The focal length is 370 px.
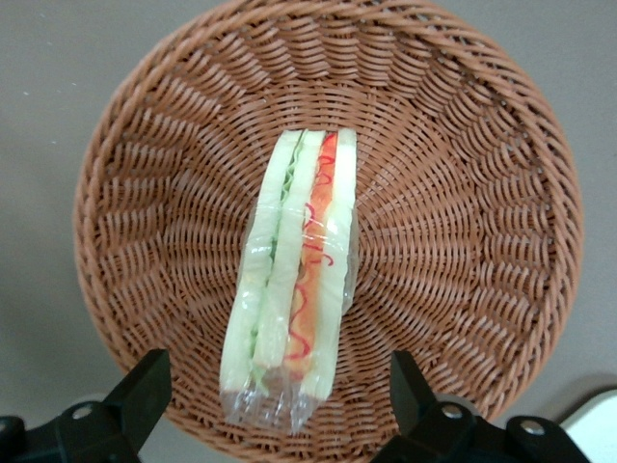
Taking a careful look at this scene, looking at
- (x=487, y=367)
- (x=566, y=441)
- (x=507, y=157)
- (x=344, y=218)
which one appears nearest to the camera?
(x=566, y=441)

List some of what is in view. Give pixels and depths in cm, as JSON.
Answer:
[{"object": "sandwich", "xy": [294, 280], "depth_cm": 16.4}, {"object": "basket", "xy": [463, 223], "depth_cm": 24.7}]

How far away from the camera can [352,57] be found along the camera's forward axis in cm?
21.5

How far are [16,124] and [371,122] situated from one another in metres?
0.250

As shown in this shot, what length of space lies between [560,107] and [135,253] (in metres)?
0.295

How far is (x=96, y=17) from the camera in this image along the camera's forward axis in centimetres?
24.7

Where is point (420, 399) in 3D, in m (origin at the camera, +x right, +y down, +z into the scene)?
(0.034, 0.050, 0.114)

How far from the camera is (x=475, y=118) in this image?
213 millimetres

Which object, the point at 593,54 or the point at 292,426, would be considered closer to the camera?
the point at 292,426

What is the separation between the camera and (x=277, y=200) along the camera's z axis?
7.39 inches

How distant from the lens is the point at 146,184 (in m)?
0.238

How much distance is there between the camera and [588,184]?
250 mm

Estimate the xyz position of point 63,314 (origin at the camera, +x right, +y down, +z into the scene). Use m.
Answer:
(-0.196, 0.062, 0.294)

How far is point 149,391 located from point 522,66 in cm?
27.3

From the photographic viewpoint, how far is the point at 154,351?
0.142 meters

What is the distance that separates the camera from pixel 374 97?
23.5 centimetres

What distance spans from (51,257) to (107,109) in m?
0.146

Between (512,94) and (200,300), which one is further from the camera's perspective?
(200,300)
